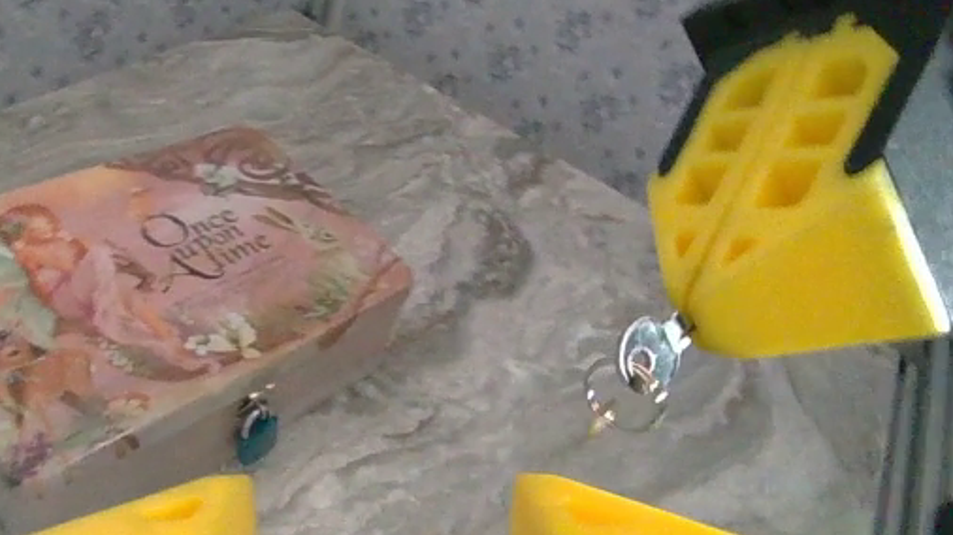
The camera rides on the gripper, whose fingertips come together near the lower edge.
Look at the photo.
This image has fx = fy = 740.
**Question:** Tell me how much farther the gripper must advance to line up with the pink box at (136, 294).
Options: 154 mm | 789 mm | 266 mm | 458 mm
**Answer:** 266 mm

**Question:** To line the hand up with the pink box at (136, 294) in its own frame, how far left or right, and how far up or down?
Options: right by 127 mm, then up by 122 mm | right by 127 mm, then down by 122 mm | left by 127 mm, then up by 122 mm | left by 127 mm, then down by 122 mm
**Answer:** left by 127 mm, then down by 122 mm

